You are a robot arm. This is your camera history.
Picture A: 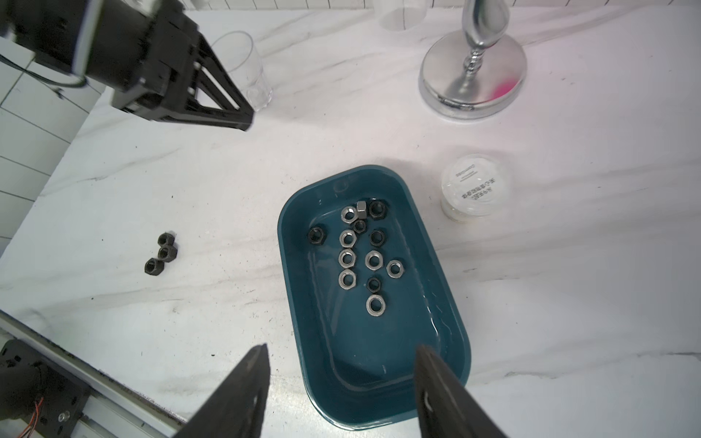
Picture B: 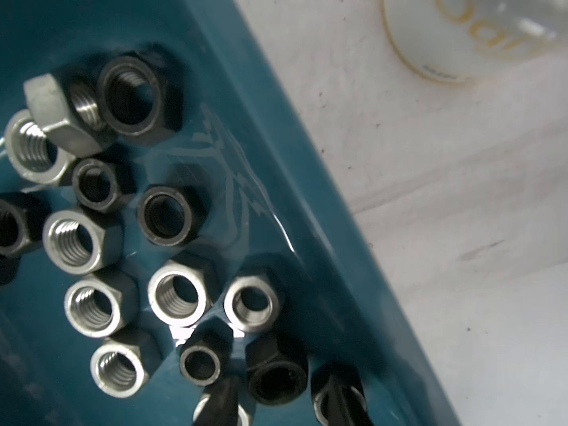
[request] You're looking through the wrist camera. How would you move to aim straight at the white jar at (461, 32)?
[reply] 1.6in to the right / 3.9in up.
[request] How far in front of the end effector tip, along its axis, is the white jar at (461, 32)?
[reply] About 0.5in.
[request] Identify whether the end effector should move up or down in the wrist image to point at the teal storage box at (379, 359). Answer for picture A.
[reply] Down.
